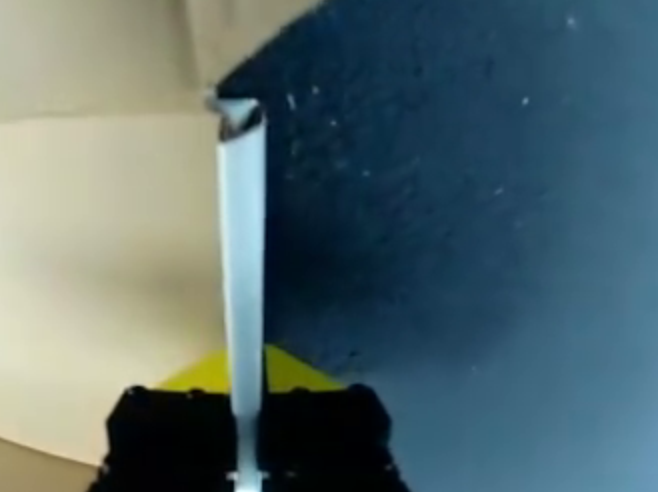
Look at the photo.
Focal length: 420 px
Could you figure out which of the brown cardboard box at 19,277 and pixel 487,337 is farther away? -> pixel 487,337
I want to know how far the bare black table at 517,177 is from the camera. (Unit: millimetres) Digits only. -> 102
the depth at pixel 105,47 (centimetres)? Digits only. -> 7.9
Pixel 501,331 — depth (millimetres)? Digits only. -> 118
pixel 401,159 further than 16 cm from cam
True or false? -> False.
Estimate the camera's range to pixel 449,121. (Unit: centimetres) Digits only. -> 9.5
